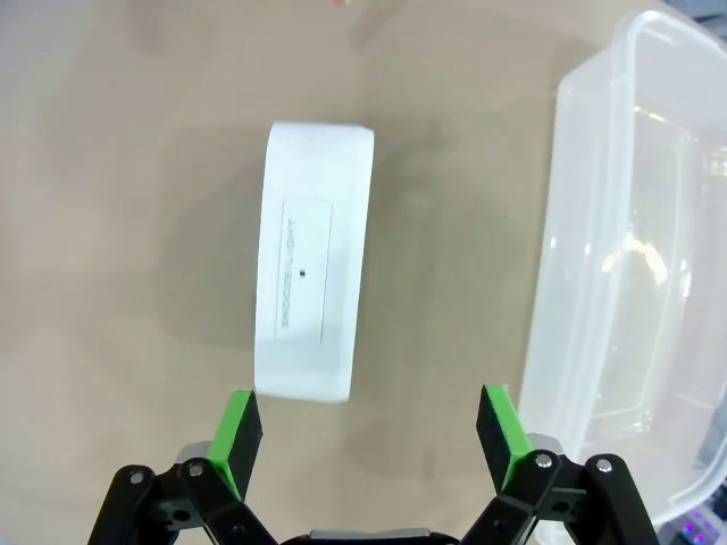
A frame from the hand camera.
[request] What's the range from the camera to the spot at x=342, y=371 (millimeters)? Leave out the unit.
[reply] 193
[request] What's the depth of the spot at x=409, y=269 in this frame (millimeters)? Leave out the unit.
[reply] 260
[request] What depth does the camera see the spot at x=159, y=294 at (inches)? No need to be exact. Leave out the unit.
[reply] 10
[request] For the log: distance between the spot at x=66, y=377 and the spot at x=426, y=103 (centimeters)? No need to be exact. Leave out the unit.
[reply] 32
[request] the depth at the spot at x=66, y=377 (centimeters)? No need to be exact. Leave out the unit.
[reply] 25
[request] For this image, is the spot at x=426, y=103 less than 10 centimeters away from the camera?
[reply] nope
